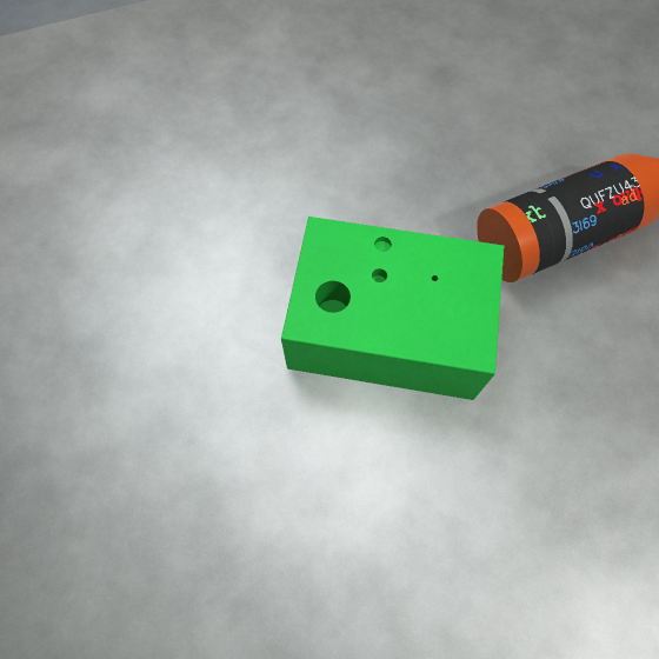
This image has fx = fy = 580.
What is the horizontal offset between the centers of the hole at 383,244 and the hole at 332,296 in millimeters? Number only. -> 55
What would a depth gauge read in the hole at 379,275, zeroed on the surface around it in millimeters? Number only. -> 10
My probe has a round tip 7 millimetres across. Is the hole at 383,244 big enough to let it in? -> Yes.
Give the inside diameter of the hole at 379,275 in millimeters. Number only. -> 11
